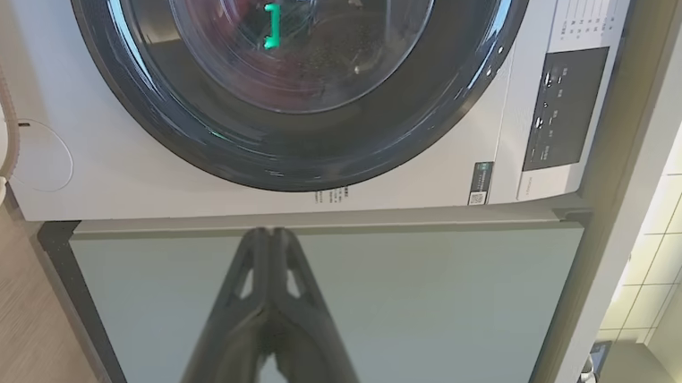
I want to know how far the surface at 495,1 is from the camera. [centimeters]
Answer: I'd estimate 49.6 centimeters.
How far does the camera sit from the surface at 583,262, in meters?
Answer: 0.712 meters or so.
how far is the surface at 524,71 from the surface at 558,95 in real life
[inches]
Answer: roughly 2.3 inches
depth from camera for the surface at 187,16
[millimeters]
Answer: About 496 millimeters from the camera.
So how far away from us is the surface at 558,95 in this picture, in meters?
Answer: About 0.562 meters from the camera.
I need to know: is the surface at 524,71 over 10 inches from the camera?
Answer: Yes
